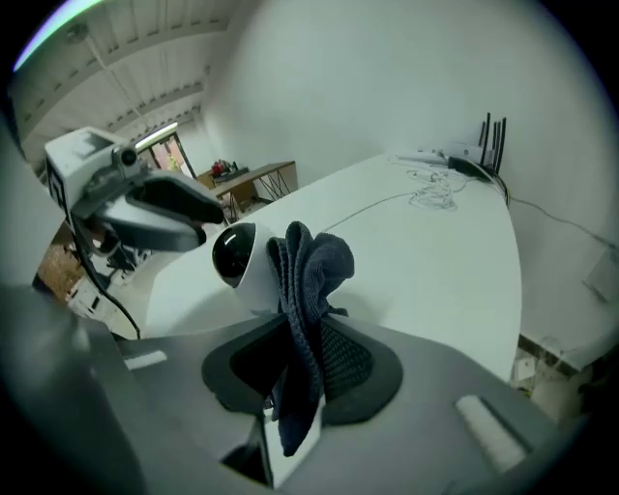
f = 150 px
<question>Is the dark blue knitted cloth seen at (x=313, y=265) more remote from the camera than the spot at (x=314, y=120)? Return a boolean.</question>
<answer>False</answer>
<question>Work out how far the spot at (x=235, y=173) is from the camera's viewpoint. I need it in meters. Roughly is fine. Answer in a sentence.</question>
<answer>The spot at (x=235, y=173) has a depth from the camera of 2.27 m.</answer>
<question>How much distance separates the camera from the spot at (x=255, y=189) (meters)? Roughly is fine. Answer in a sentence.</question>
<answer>Measured from the camera, the spot at (x=255, y=189) is 2.57 m away.</answer>
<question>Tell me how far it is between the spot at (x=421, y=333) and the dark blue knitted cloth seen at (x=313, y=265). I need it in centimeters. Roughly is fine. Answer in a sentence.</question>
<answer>The direct distance between the spot at (x=421, y=333) and the dark blue knitted cloth seen at (x=313, y=265) works out to 13 cm.</answer>
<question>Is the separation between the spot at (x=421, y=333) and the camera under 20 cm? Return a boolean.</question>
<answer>True</answer>
